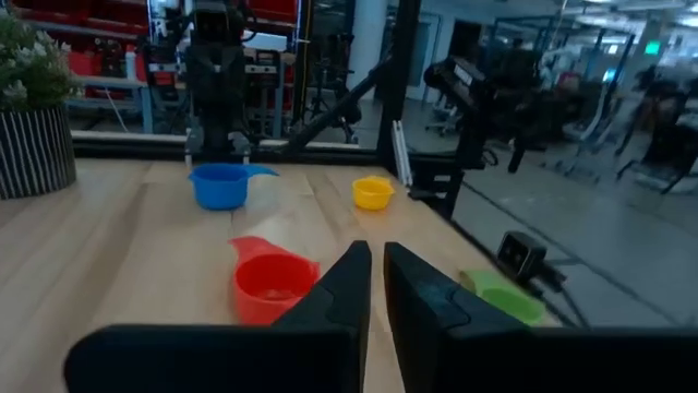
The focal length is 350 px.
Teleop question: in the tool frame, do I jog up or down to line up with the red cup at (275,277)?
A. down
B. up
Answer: A
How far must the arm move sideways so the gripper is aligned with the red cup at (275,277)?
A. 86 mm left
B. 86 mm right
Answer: A
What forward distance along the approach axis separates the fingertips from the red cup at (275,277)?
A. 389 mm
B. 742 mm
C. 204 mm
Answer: C
